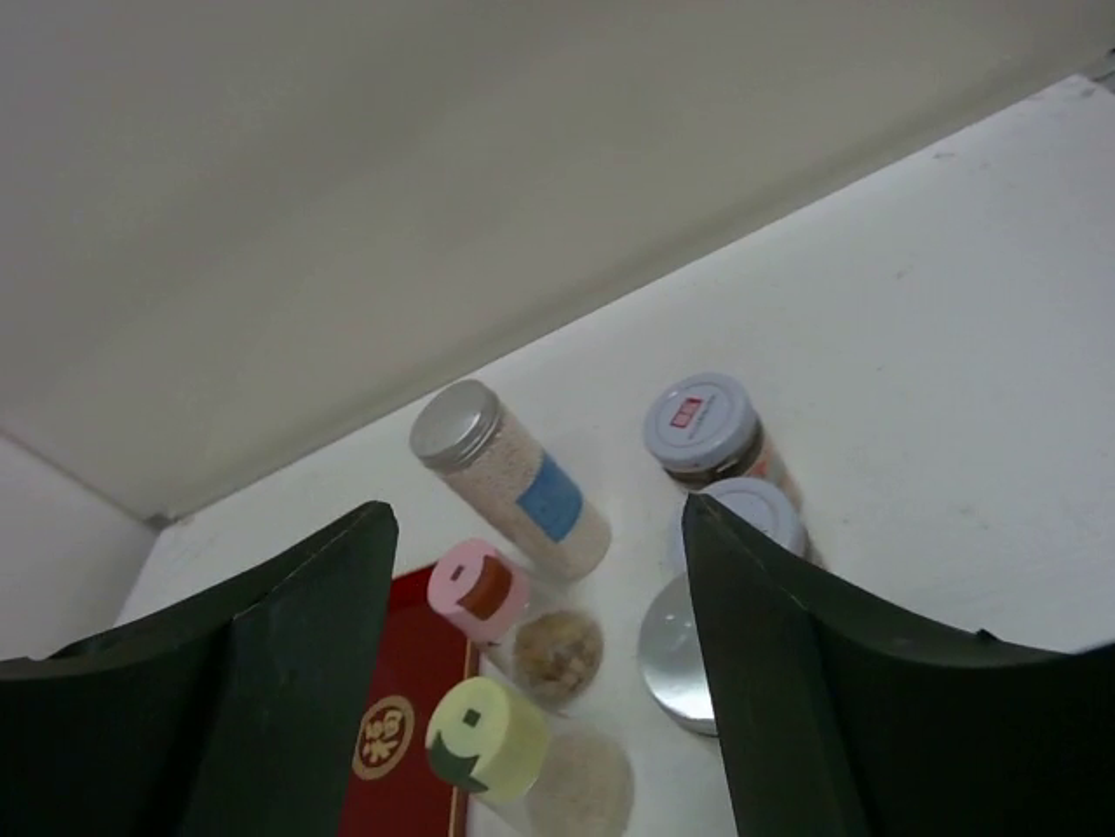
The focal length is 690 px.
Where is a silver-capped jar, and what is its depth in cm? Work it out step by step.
Position in the image: (466, 436)
Edge pixels: (481, 515), (544, 452)
Apparent size = sqrt((544 - 481)^2 + (515 - 452)^2) = 89 px
True size: about 5.4 cm
Distance from the camera = focal length * true size / apparent size = 690 * 5.4 / 89 = 41.9 cm
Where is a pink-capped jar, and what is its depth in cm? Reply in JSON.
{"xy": [535, 637], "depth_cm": 44.0}
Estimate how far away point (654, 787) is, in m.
0.354
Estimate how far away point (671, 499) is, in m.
0.471
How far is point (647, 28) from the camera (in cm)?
52.6
